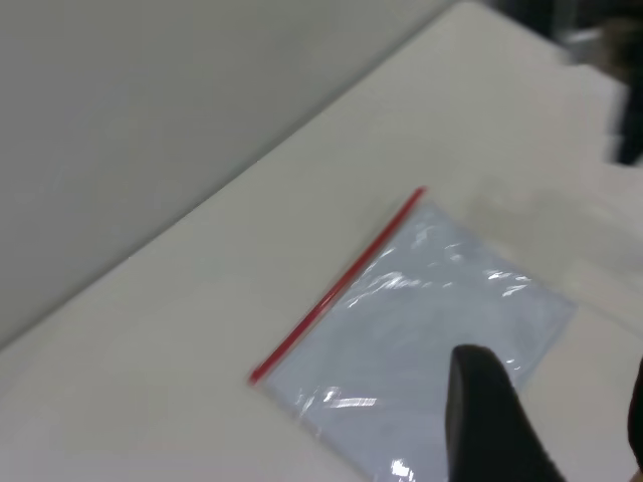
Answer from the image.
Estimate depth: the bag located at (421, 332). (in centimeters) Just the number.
56.7
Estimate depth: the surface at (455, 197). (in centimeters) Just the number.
65.7
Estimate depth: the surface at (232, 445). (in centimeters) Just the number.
51.2
